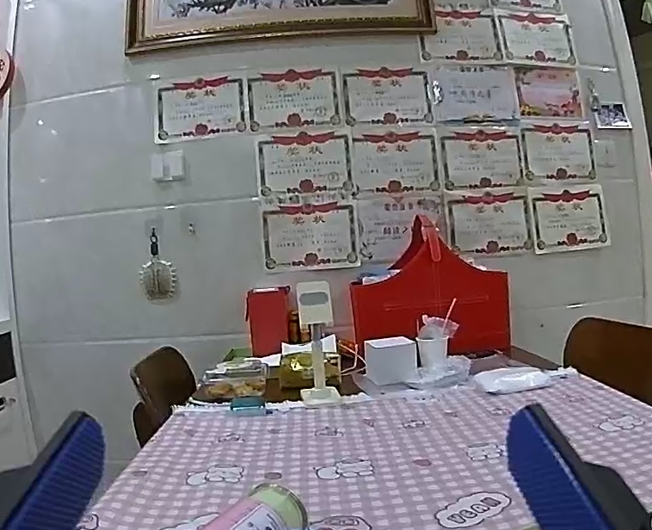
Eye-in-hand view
| the point at (476, 207) z-depth | 1.56 m |
| the point at (247, 232) depth (from camera) | 1.54 m |
| true distance the point at (205, 274) to the point at (476, 207) | 0.84 m |
| the point at (23, 361) camera distance | 1.52 m |
| the point at (205, 274) distance to camera | 1.54 m |
| the point at (47, 399) distance from lens | 1.53 m |
